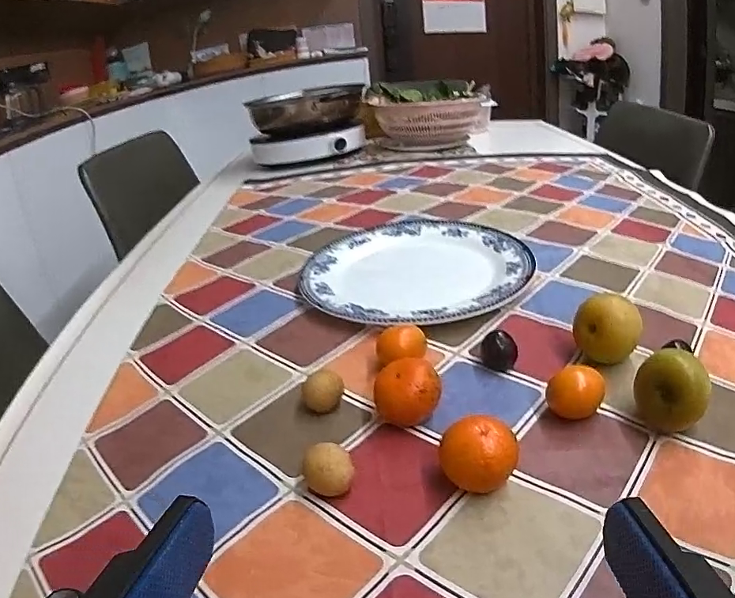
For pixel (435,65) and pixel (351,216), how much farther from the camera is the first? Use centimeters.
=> around 173.1 cm
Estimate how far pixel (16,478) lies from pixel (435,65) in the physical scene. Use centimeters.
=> around 258.3 cm
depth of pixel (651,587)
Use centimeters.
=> around 6.9 cm
